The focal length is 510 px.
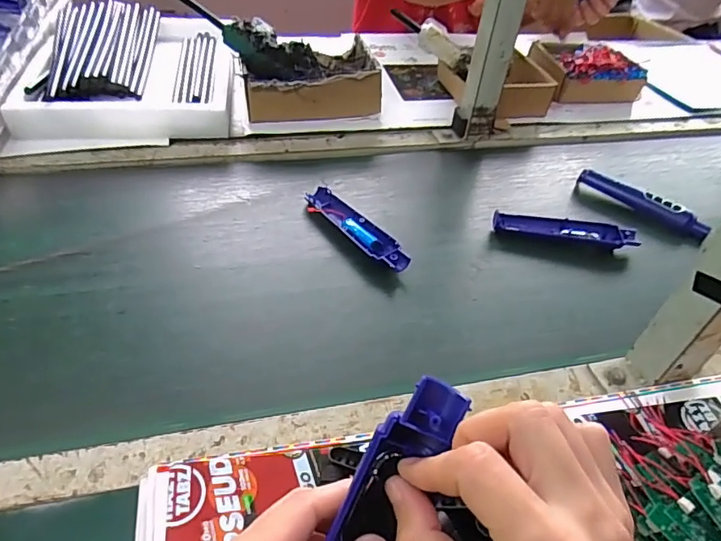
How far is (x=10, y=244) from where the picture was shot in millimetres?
559

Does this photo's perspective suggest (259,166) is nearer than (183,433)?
No

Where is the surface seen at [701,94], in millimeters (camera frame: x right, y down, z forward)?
(890, -461, 1345)

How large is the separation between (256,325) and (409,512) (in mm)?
315

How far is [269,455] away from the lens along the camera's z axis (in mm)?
383

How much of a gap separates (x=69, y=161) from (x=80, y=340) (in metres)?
0.329

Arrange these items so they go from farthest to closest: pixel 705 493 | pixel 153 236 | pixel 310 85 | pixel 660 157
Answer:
1. pixel 660 157
2. pixel 310 85
3. pixel 153 236
4. pixel 705 493

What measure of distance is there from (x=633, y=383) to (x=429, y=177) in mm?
385

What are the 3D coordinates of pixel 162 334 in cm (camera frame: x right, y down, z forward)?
(-18.8, 6.1, 48.2)

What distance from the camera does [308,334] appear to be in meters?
0.497

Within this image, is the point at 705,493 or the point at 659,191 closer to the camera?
the point at 705,493

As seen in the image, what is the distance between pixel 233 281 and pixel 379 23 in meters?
0.932

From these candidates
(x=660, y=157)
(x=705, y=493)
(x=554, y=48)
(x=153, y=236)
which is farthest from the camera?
(x=554, y=48)

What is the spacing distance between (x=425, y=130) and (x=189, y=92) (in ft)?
1.215

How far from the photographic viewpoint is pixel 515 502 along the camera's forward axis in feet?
0.589

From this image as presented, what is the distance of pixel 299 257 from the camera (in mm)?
579

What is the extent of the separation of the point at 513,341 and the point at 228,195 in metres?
0.394

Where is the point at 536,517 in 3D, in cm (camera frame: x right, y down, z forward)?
(6.0, 8.5, 17.6)

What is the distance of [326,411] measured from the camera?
0.430 meters

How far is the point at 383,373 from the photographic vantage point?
1.549 feet

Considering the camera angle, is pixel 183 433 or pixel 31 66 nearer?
pixel 183 433

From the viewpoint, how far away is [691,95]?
53.98 inches

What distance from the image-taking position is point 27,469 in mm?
372
